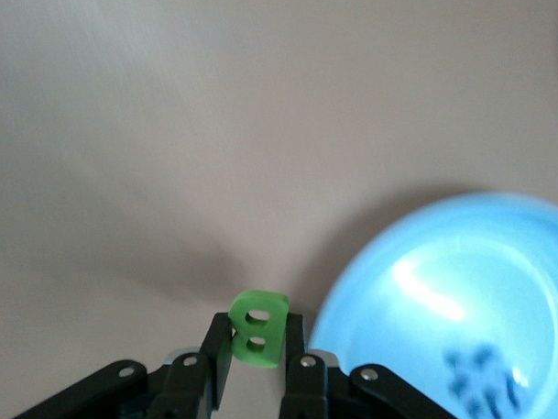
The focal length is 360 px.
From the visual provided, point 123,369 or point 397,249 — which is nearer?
point 123,369

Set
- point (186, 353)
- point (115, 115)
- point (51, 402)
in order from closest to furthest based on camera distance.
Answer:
point (51, 402) → point (186, 353) → point (115, 115)

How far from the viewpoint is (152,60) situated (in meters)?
0.181

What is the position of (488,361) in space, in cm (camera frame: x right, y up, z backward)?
(12.4, -9.0, -20.7)

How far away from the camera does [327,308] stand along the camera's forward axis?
194mm

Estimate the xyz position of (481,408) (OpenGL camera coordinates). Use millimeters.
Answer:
(120, -118, -208)

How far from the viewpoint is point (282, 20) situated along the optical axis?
18.7 cm

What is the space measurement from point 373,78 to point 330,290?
0.397 feet

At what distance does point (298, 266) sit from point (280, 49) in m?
0.118

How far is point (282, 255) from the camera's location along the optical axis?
0.200m

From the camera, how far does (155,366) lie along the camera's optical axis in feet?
0.648

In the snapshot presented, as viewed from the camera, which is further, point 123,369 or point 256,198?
point 256,198

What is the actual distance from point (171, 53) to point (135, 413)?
16.1cm

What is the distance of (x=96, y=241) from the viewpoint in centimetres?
18.7

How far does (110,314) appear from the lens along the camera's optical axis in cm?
19.2

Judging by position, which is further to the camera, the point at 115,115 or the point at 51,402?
the point at 115,115

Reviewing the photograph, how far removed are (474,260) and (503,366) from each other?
0.069 meters

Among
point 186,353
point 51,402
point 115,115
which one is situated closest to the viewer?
point 51,402

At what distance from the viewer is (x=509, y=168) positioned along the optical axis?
210 mm

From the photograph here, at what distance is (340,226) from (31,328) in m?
0.176

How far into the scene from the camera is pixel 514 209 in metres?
0.194

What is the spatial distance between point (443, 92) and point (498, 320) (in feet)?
0.451

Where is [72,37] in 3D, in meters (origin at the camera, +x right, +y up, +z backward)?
(-0.103, 0.086, -0.176)
